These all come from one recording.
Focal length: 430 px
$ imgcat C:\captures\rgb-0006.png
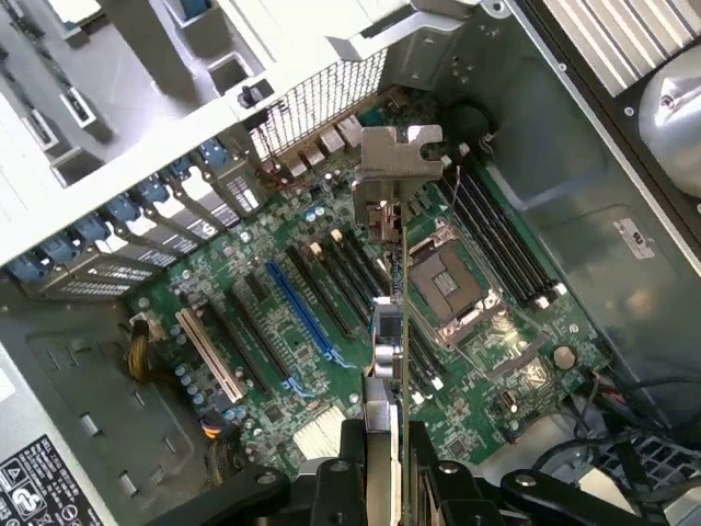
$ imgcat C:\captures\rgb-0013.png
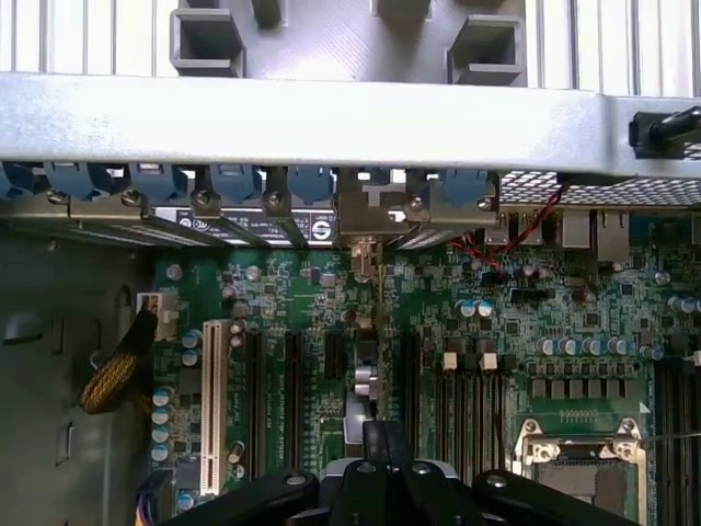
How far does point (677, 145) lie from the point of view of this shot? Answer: 8.6 centimeters.
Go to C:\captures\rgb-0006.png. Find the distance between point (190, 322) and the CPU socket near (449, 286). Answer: 21.9 centimeters.
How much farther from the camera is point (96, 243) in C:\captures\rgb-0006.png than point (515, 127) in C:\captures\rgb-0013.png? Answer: 17.0 centimeters.
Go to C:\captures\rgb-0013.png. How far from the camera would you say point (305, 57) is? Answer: 25.2 centimeters.
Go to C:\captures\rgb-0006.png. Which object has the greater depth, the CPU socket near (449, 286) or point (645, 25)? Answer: Point (645, 25).
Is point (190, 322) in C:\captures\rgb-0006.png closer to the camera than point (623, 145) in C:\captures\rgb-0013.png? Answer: Nope.
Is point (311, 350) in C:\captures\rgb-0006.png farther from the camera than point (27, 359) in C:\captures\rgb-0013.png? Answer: Yep.
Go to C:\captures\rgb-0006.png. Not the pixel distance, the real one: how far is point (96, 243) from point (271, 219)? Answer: 14.7 centimeters.
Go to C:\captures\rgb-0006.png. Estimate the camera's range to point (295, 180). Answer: 37.0 centimeters.
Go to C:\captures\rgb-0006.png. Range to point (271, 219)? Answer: 37.3 centimeters.
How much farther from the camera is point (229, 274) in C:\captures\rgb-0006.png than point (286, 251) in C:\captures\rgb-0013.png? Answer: 13.2 centimeters.
